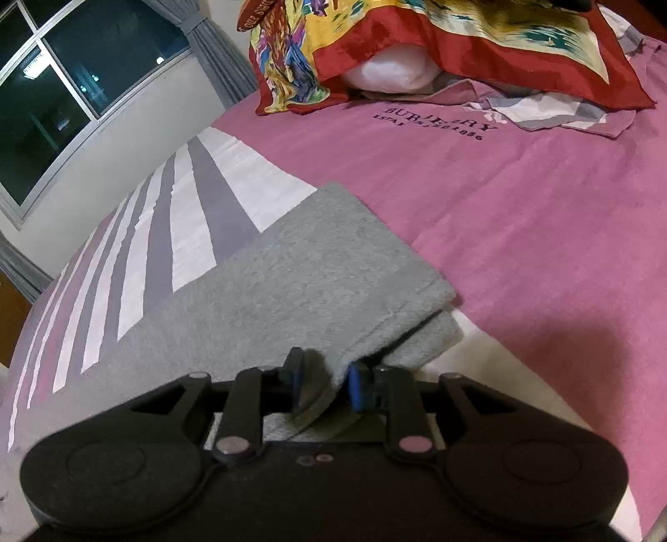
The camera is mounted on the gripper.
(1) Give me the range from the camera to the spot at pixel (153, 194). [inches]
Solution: Depth: 24.7 inches.
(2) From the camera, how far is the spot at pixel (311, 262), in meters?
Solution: It's roughly 0.192 meters from the lens.
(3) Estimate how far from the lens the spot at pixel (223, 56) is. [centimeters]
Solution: 131.8 centimeters from the camera.
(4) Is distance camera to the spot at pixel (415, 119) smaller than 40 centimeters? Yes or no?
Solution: yes
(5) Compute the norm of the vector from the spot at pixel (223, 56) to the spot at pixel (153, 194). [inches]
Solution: Approximately 50.3 inches.
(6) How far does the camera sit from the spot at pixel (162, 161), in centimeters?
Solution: 156.0 centimeters from the camera.
